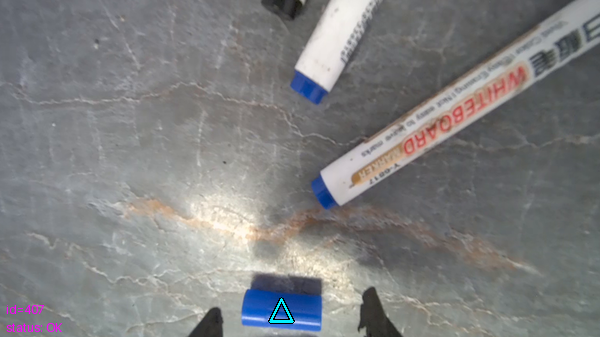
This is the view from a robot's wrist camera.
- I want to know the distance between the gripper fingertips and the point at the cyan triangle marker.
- 1.9cm
